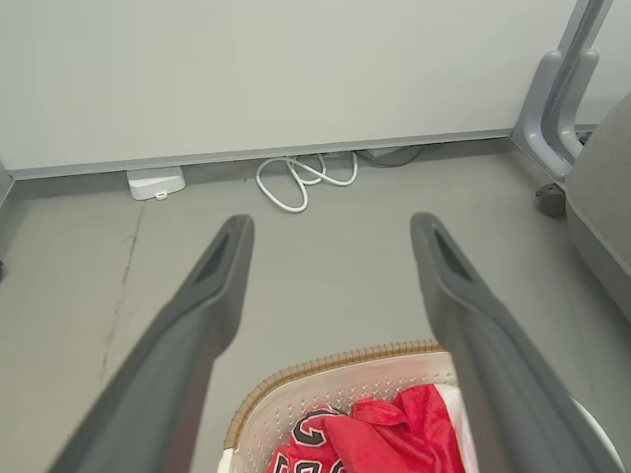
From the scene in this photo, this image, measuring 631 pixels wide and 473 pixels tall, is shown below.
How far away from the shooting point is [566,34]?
65.3cm

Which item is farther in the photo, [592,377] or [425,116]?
[425,116]

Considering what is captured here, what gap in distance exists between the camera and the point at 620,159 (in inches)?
19.12

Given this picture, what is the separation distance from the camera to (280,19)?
1.859 ft

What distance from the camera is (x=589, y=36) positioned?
659 mm

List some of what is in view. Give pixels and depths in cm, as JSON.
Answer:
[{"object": "clothing", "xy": [387, 464], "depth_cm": 35.4}]

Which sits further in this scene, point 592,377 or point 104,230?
point 104,230

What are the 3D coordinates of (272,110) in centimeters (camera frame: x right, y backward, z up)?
(-7.1, -67.5, 21.0)

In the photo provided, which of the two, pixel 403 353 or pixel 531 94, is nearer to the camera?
pixel 403 353

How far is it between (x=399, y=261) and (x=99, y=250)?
0.474 m

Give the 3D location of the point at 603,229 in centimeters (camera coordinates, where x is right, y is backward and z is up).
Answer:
(38.4, -52.2, 0.8)

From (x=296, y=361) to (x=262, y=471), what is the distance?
160 mm

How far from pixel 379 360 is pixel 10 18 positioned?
24.07 inches

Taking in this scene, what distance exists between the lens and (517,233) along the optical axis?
0.703 meters

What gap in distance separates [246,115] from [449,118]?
0.374 metres

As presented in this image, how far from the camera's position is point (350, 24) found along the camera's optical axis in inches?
23.08

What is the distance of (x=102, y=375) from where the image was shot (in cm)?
53.8

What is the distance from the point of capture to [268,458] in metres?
0.405
